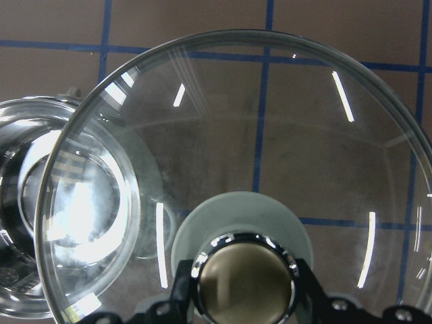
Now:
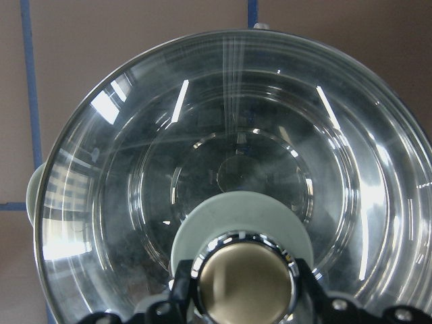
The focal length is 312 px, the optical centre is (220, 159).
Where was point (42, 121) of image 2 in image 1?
out of view
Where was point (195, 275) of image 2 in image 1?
moved
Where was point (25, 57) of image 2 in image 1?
out of view
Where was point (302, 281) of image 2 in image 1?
on the gripper
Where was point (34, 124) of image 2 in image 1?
out of view
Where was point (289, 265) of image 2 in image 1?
moved
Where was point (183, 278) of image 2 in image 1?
on the gripper
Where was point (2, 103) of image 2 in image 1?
out of view
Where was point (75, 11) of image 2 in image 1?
out of view
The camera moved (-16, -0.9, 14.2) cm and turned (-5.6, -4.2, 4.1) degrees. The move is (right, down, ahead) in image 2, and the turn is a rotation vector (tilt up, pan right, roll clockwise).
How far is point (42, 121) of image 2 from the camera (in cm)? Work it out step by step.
Same point in image 1: out of view, so can't triangulate
Depth by eye ≈ 34.2 cm
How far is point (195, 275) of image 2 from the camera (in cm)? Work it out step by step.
Same point in image 1: it moved, so can't triangulate
Depth by eye ≈ 13.9 cm
